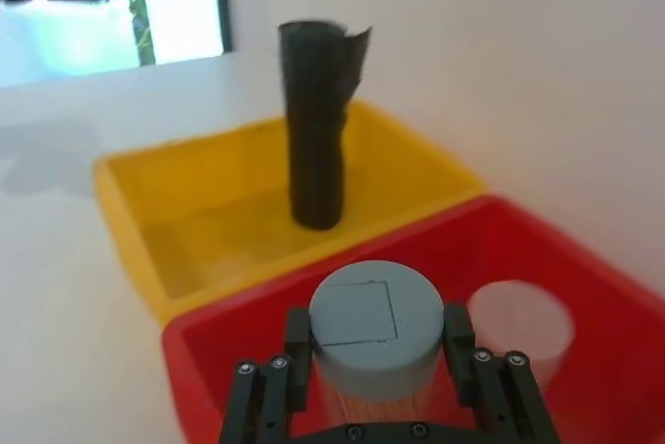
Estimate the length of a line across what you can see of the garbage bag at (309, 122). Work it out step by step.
Physical size ~ 16.4 cm
Opposite edges: (294, 221), (326, 21)
Apparent size = sqrt((326 - 294)**2 + (221 - 21)**2) = 203 px
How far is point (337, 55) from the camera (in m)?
0.32
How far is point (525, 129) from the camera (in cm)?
40.1
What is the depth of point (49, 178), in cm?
45.3
